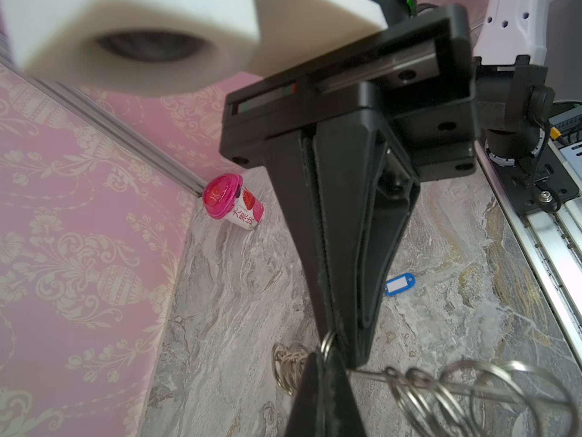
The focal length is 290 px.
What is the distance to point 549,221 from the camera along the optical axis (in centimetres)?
32.0

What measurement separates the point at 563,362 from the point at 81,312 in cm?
75.8

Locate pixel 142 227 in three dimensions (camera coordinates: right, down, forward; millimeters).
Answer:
(-360, 18, 771)

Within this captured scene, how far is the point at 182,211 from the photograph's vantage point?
0.887 meters

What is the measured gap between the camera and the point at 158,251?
0.787 meters

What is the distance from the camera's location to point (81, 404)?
58.3cm

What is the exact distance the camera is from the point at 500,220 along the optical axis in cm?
35.7

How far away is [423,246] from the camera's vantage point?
0.408 metres

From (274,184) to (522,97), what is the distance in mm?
315

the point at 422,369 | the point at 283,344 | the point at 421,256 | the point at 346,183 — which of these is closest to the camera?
the point at 346,183

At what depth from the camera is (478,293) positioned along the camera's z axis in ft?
1.115

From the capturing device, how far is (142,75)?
0.201 ft

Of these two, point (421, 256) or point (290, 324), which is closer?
point (421, 256)

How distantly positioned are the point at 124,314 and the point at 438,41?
0.756 m

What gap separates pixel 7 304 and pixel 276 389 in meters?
0.462

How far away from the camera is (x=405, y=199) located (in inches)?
4.78

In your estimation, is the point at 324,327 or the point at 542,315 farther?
the point at 542,315

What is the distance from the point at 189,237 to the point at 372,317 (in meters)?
0.775

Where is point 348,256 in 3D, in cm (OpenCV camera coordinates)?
(2.0, 1.2, 9.5)

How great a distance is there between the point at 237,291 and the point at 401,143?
552 mm

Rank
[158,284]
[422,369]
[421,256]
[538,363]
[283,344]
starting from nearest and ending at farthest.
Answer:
[538,363] → [422,369] → [421,256] → [283,344] → [158,284]

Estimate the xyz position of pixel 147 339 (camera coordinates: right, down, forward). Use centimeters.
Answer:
(-31.1, 24.9, 70.3)

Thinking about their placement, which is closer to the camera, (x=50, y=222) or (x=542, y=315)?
(x=542, y=315)
